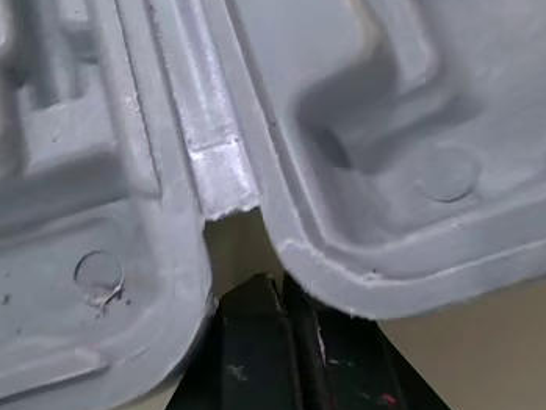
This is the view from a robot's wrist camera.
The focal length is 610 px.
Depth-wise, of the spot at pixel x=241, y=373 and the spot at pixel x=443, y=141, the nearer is the spot at pixel x=241, y=373.
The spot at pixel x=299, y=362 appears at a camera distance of 0.072 metres.
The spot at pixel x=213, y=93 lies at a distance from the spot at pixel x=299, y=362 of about 0.039 metres.
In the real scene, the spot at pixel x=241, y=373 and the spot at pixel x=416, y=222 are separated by 0.032 metres, point to point.
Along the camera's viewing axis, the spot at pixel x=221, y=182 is 0.082 metres out.
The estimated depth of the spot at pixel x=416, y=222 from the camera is 0.083 metres.
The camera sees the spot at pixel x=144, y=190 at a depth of 0.083 metres.
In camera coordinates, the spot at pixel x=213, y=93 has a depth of 0.087 metres.
